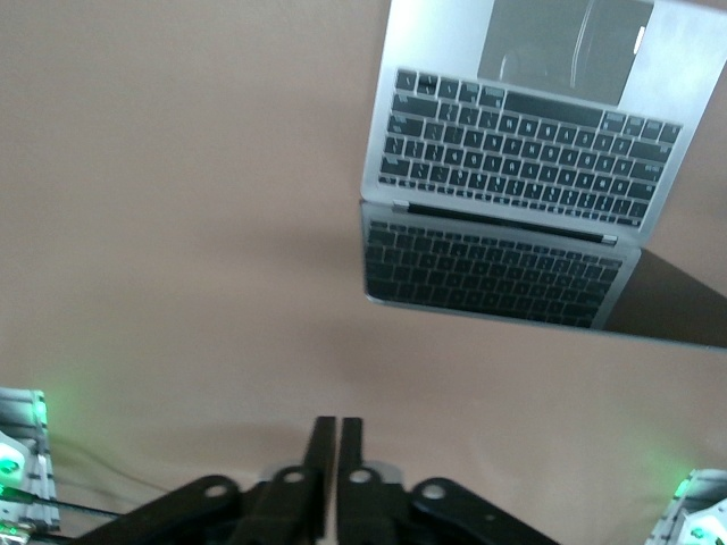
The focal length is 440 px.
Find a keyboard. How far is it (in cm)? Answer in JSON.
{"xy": [462, 139], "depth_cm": 40.0}
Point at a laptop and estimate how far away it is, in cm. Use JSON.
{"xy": [543, 114], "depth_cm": 39.6}
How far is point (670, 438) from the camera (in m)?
0.56
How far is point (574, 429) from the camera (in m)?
0.54
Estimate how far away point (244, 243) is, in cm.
43.4
